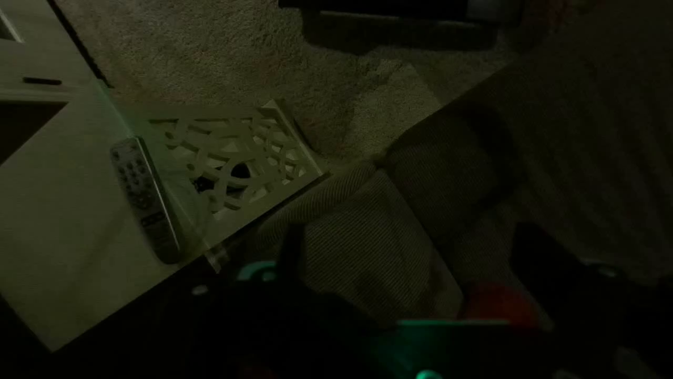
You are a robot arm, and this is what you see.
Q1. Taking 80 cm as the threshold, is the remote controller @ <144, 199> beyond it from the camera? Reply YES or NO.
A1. NO.

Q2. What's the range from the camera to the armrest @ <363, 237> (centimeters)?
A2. 60.8 cm.

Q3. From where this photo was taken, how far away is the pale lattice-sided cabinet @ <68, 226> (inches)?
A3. 20.9 in.

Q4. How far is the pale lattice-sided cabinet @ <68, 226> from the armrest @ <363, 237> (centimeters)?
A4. 41.9 cm.

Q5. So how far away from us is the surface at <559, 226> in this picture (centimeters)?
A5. 72.3 cm.

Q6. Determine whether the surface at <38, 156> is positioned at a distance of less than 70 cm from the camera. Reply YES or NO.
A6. YES.

